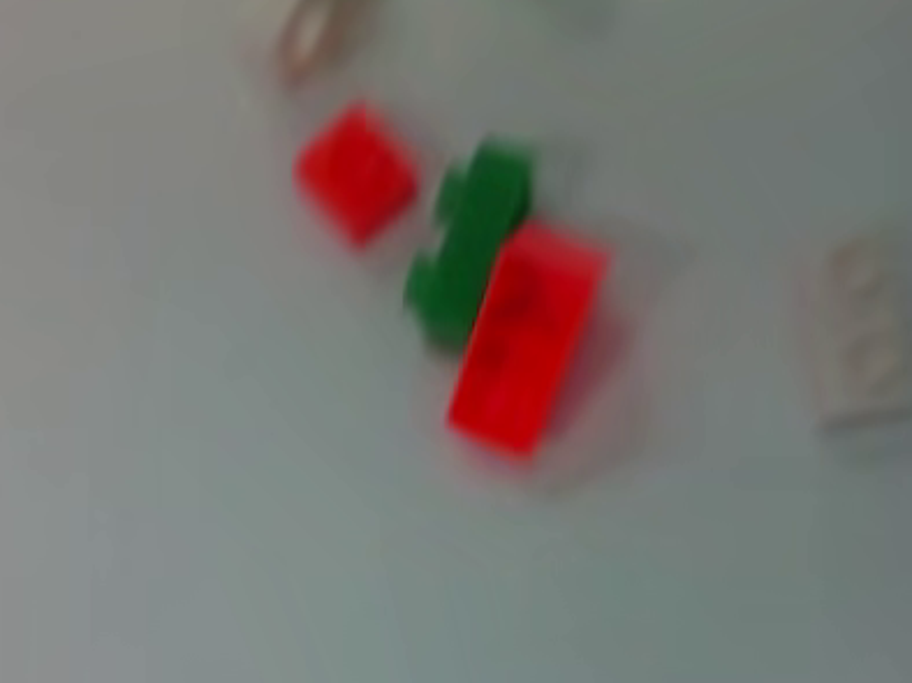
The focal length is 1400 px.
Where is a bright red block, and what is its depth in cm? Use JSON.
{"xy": [547, 274], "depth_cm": 23.0}
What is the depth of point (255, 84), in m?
0.252
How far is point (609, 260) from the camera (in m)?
0.249
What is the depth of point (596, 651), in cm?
24.1
